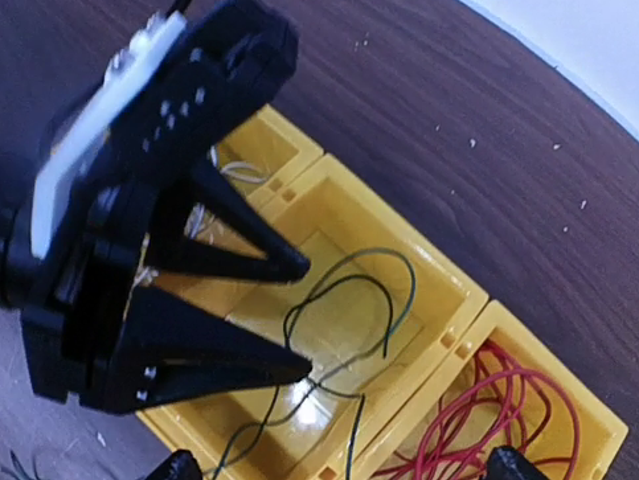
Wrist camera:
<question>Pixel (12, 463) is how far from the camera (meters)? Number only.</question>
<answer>0.234</answer>
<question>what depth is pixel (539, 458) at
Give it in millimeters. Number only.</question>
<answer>240</answer>
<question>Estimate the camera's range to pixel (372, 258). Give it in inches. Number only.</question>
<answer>10.8</answer>
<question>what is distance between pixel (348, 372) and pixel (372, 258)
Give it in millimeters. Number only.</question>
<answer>74</answer>
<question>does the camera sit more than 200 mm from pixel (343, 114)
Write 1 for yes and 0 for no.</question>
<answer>1</answer>
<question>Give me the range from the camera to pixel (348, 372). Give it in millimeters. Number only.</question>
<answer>277</answer>
